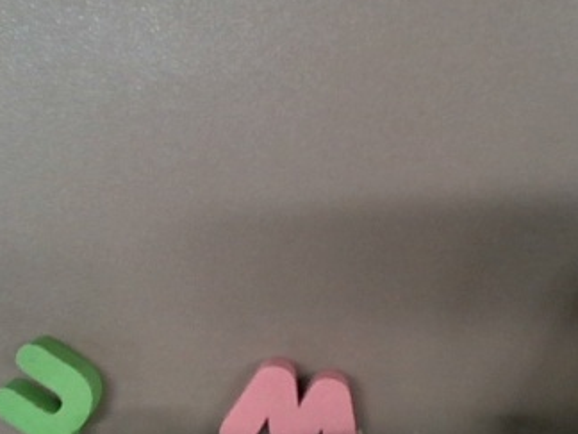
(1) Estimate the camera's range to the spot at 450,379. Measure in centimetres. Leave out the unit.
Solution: 17.8
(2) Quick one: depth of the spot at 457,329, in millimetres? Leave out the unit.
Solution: 176
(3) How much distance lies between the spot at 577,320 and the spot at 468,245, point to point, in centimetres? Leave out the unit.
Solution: 3.3
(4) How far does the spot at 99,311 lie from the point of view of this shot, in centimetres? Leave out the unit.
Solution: 18.2
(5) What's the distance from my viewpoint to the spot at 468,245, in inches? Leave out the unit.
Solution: 6.8
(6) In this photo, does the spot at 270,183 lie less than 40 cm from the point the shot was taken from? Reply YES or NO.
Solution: YES.
